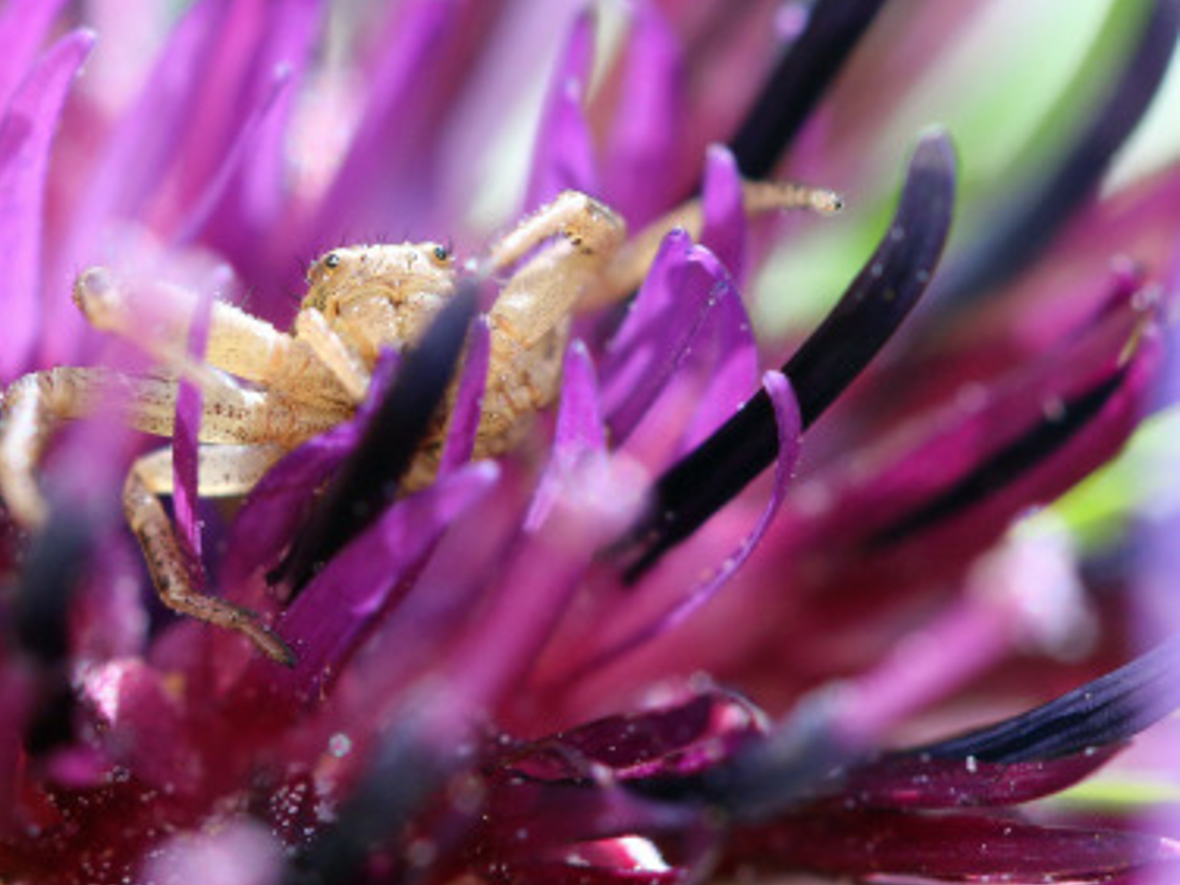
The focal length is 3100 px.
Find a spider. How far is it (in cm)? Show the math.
Pixel: (334, 371)
Edges: (1, 491), (830, 196)
Apparent size = sqrt((830 - 1)^2 + (491 - 196)^2) = 880 px
Actual size: about 1.0 cm
Depth = focal length * actual size / apparent size = 3100 * 1.0 / 880 = 3.5 cm
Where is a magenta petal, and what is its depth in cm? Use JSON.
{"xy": [20, 205], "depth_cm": 3.6}
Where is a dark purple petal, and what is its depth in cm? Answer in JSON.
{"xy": [811, 362], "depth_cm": 3.5}
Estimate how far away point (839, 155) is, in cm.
4.6
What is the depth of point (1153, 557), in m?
0.040
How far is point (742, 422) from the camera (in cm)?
3.5
